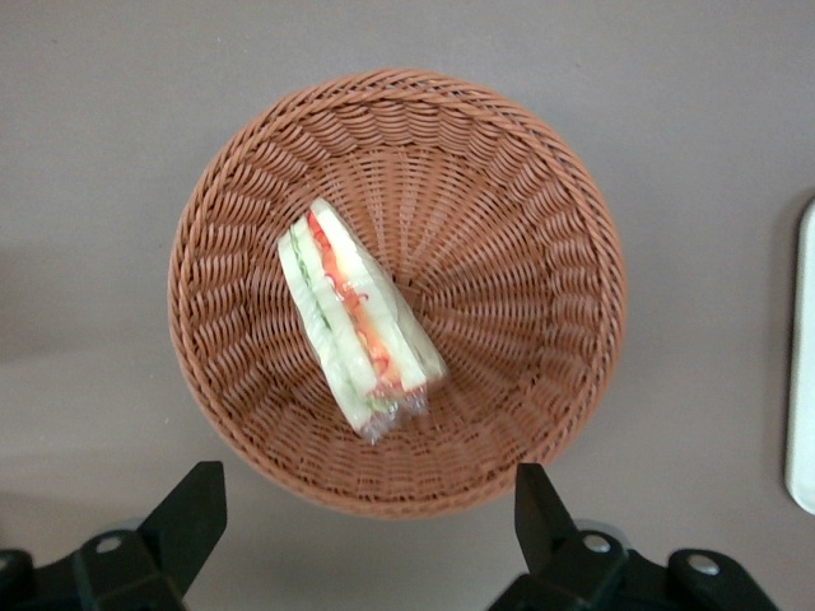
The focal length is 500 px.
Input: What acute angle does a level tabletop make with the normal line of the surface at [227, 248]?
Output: 30°
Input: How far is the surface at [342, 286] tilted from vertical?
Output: 49°
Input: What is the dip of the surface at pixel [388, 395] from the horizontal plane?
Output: 17°
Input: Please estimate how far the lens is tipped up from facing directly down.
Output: 12°
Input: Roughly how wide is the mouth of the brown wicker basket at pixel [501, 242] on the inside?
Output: 27.2cm
